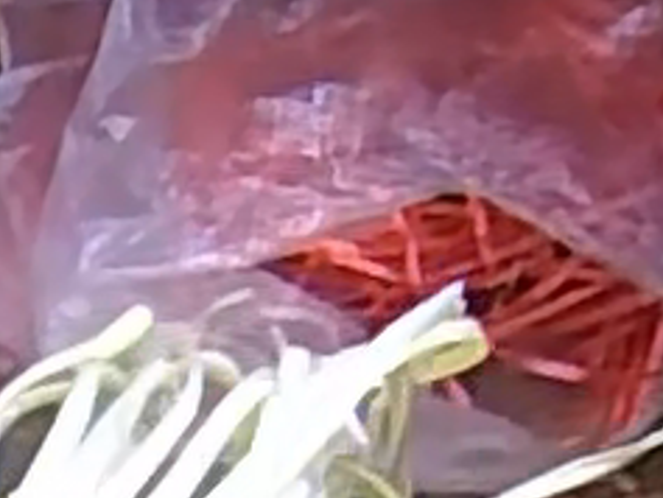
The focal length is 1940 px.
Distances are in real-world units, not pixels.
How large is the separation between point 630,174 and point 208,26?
20.3 cm

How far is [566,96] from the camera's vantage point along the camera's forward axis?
0.846 metres

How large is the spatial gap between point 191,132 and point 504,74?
187 millimetres

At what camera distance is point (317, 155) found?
73.4 centimetres

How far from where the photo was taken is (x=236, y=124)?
719mm

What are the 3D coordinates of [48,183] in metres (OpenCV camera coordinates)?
(-0.101, -0.023, 0.695)

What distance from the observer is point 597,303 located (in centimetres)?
80.2

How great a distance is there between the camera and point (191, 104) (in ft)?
2.293

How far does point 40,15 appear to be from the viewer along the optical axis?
2.357 feet

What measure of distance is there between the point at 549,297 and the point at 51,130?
8.54 inches

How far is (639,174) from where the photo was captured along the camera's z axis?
0.806 meters

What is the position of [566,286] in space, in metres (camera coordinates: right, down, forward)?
(0.092, 0.015, 0.796)

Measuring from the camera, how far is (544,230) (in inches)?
30.82

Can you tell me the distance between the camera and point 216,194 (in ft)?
2.310

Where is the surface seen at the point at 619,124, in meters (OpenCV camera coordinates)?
(0.121, -0.054, 0.851)
